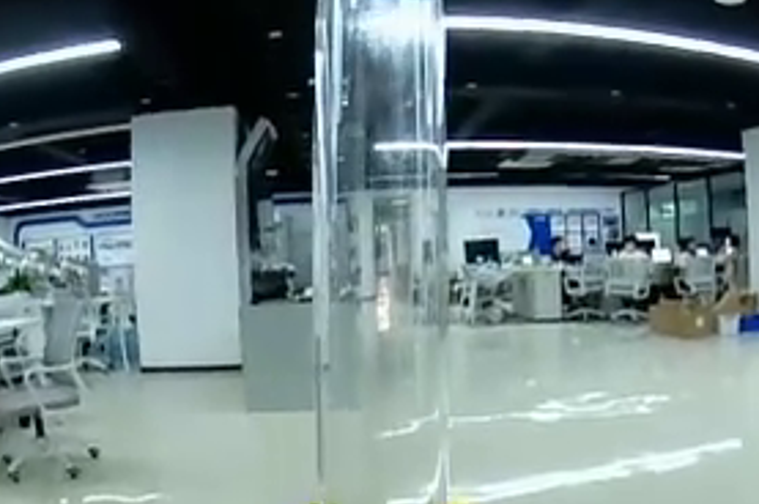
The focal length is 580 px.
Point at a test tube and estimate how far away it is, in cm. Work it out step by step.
Pixel: (376, 31)
Edges: (319, 402), (445, 402)
Span in the image = 445 - 319 = 126 px
Real span ~ 2.1 cm
Depth = focal length * real span / span in the image = 580 * 2.1 / 126 = 9.7 cm
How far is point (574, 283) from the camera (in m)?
5.771
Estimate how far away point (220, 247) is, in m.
4.896
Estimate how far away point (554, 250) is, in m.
5.533
